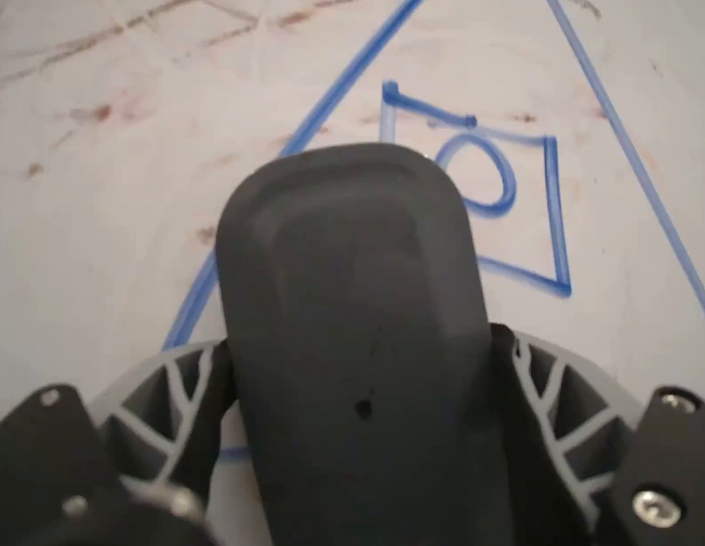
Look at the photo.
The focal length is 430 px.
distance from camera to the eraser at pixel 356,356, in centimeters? The camera is 9.6 centimeters from the eraser at pixel 356,356.
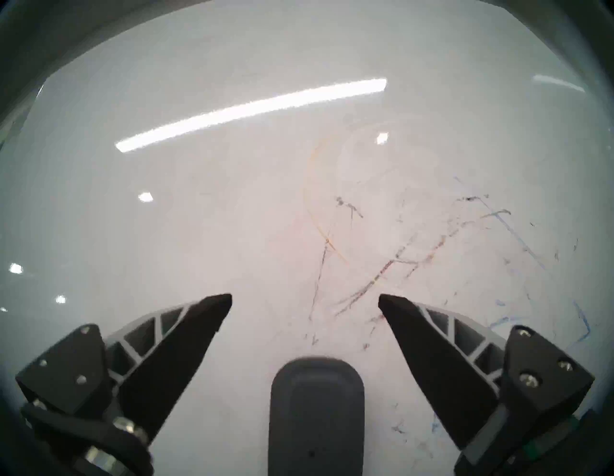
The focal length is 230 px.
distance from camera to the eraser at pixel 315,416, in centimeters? The camera is 12.7 centimeters from the eraser at pixel 315,416.
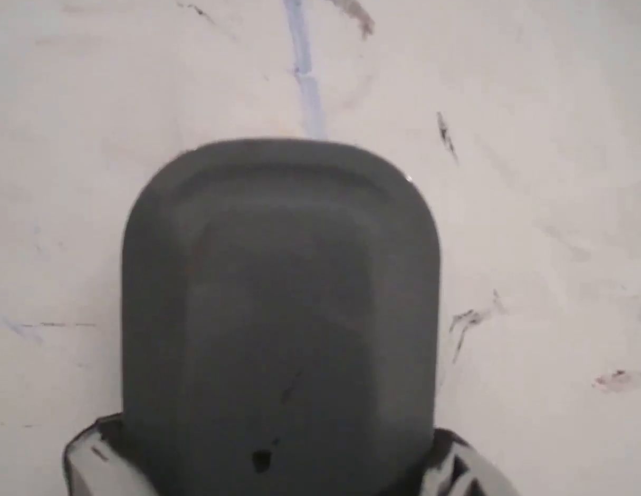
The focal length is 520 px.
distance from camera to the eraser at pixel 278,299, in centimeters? The camera is 8.4 centimeters from the eraser at pixel 278,299.
